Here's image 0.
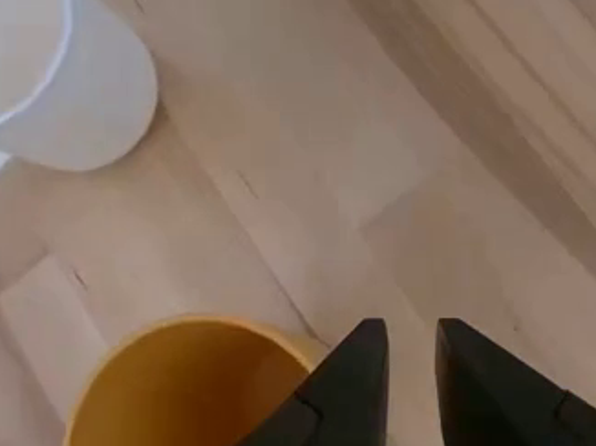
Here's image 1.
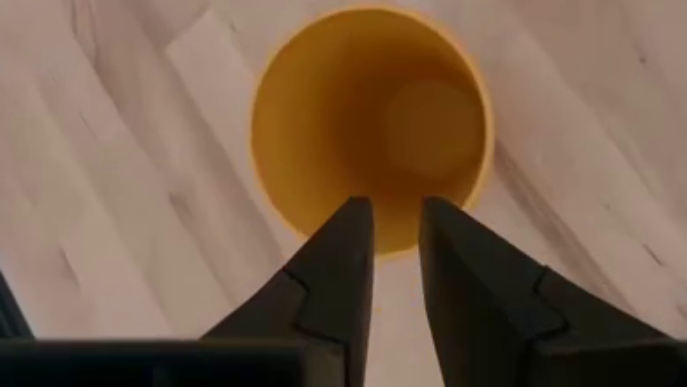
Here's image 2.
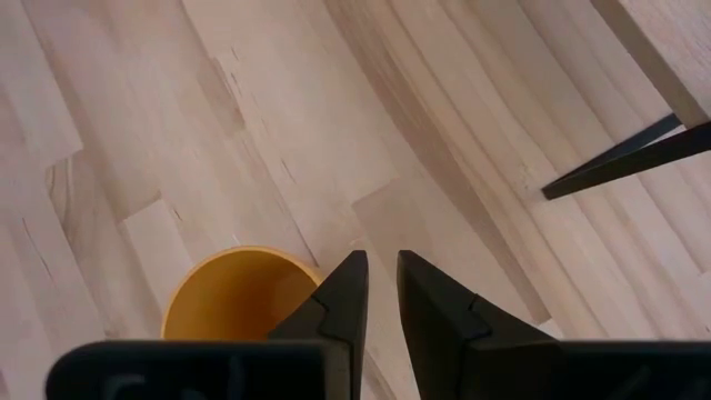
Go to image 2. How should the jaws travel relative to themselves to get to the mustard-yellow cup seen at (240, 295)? You'd move 8.4 cm left, 8.3 cm down and 10.3 cm forward.
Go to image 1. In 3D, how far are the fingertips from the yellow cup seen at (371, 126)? roughly 20.3 cm
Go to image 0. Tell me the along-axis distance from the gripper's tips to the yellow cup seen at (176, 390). Roughly 9.3 cm ahead of the tips.
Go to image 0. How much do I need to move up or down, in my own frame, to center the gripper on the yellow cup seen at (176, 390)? Estimate: 7.6 cm down.
